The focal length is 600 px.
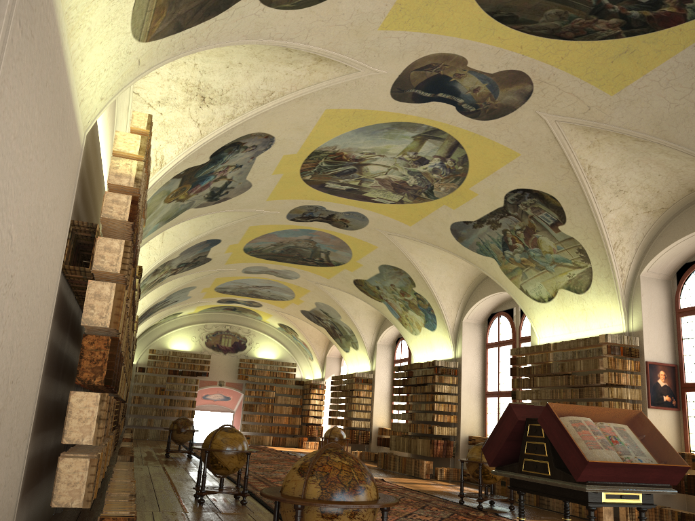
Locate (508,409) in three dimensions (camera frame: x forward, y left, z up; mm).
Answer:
(6946, -1861, -1581)

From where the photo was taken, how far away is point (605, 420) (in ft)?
20.8

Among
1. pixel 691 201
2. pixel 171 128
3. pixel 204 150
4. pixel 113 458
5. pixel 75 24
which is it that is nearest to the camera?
pixel 75 24

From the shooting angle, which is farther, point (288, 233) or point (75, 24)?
point (288, 233)

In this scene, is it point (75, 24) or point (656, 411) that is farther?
point (656, 411)

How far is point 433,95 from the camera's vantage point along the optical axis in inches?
431

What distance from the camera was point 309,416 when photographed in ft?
119

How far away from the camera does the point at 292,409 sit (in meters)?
35.2

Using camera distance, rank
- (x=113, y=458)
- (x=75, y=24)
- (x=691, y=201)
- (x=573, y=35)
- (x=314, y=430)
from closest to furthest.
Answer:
(x=75, y=24) < (x=573, y=35) < (x=691, y=201) < (x=113, y=458) < (x=314, y=430)

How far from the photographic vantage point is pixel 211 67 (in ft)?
30.4

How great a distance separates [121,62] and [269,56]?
3.75 m

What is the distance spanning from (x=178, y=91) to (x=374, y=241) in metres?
10.4

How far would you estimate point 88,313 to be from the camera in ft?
19.7

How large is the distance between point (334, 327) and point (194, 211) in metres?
16.3

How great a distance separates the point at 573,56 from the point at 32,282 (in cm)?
848

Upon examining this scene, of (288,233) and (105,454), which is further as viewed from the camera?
(288,233)

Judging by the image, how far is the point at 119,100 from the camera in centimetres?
953

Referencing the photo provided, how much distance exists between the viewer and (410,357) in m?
26.4

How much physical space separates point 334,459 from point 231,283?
74.7ft

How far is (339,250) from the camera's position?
824 inches

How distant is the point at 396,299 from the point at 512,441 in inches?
617

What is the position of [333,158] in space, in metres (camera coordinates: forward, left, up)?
(13.64, 0.32, 2.59)

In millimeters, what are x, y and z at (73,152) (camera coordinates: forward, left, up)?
(5338, 2429, 1067)
